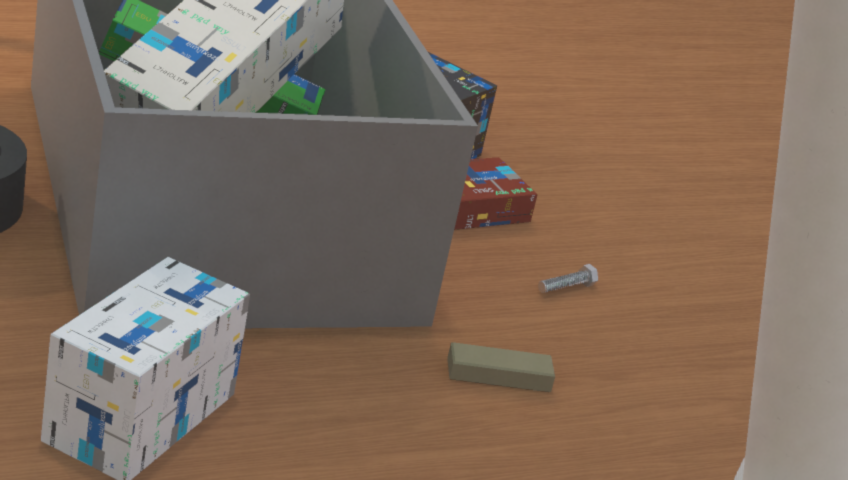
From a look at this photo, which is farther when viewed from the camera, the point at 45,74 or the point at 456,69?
the point at 456,69

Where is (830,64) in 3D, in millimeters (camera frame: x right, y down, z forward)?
(179, -77, 713)

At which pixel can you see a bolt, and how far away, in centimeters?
(571, 279), 129.7 centimeters

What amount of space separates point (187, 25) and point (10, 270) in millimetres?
221

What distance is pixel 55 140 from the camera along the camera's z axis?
1.272 metres

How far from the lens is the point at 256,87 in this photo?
122.9 centimetres

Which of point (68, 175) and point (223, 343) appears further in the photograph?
point (68, 175)

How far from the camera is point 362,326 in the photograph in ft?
3.933

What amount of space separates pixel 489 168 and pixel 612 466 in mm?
372

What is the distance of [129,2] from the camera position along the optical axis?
134.3cm

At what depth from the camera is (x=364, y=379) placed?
1.141 m

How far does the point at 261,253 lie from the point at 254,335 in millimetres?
64

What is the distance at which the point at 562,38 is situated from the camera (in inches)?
69.89

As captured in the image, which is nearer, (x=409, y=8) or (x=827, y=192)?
(x=827, y=192)

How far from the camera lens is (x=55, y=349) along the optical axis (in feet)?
3.210

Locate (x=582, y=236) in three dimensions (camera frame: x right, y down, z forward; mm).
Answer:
(136, -3, 1387)

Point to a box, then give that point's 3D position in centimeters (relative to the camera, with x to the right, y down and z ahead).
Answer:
[143,368], at (-16.7, 7.6, 96.2)

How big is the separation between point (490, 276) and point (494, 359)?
0.145 meters

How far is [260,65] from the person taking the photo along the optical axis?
121.5cm
